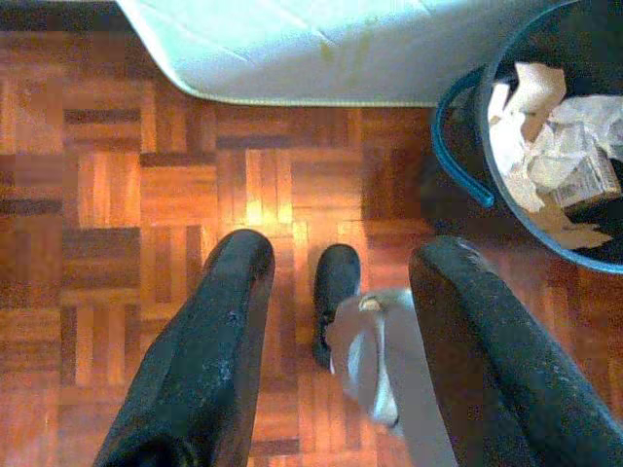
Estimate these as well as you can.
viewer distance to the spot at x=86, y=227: 64.3 cm.
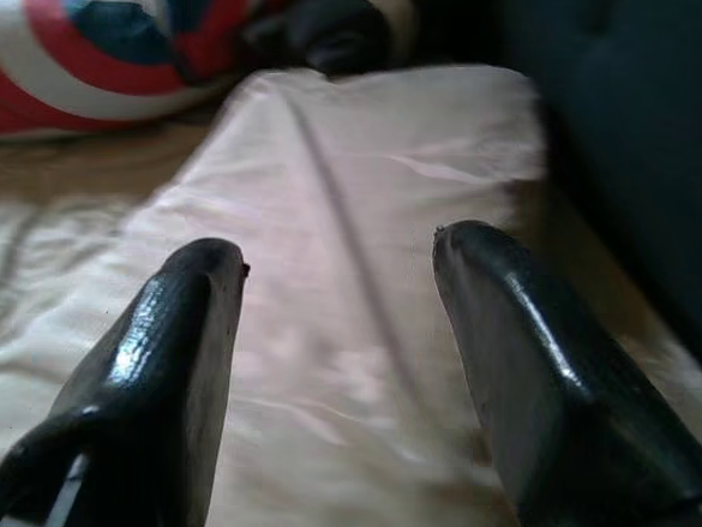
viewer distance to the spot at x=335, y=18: 56.7 cm.
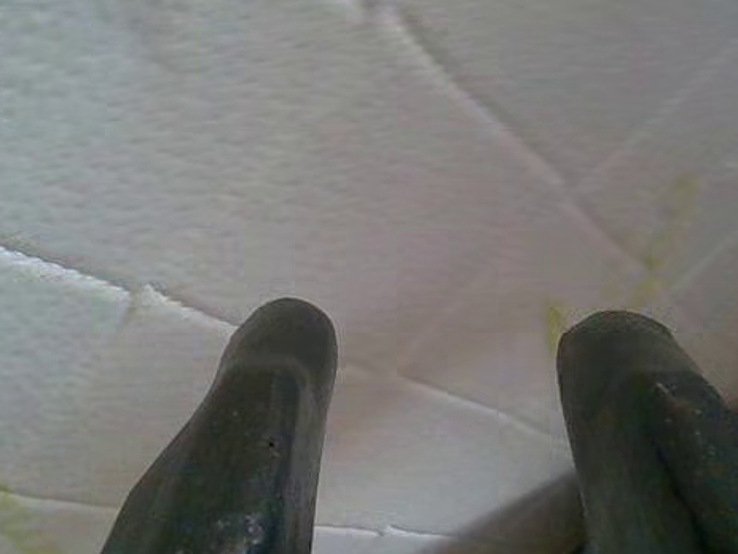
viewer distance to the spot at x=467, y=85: 22.0 cm.
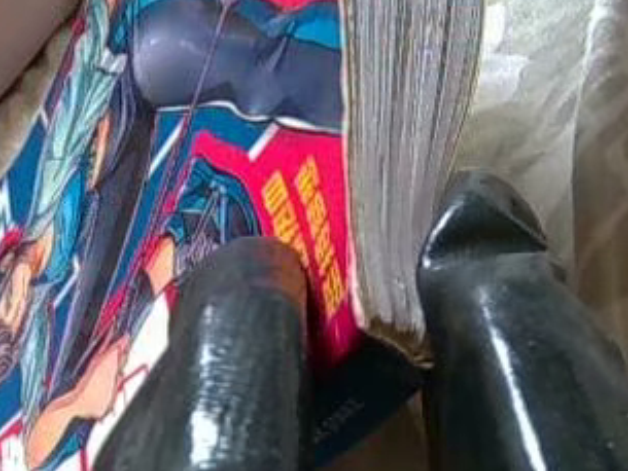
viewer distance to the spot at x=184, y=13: 17.7 cm.
